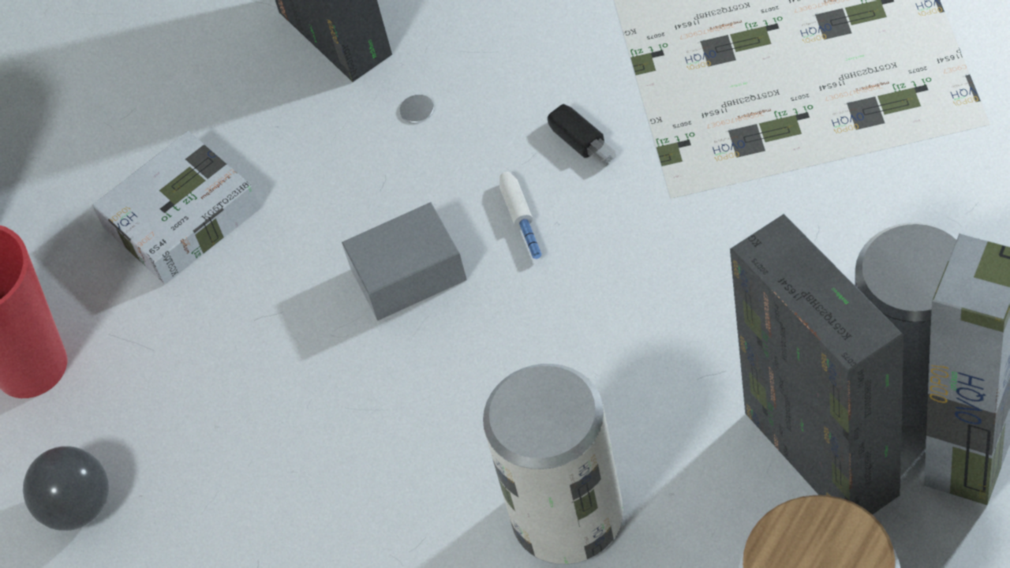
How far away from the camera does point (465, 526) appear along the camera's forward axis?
1285 millimetres

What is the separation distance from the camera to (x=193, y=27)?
1.54 metres

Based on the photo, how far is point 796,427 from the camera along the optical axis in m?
1.23

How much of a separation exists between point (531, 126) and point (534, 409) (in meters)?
0.32

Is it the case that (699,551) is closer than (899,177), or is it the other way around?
(699,551)

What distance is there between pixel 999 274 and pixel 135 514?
1.779 ft

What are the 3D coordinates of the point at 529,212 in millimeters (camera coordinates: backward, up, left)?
(-1396, 46, -16)

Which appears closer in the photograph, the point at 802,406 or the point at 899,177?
the point at 802,406

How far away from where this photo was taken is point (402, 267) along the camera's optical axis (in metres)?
1.36

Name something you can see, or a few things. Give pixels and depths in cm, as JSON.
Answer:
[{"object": "coin", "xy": [417, 109], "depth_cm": 146.6}, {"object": "ball", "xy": [65, 488], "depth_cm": 128.4}]

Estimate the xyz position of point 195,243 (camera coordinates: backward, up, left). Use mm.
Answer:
(-1412, 26, 201)

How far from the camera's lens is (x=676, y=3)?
148.9 cm

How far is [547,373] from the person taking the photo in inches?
46.95

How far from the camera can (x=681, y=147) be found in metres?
1.42

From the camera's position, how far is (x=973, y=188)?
1370 mm

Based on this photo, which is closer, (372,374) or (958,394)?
(958,394)

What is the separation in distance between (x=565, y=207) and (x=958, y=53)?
28.0cm

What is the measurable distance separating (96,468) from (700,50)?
1.600ft
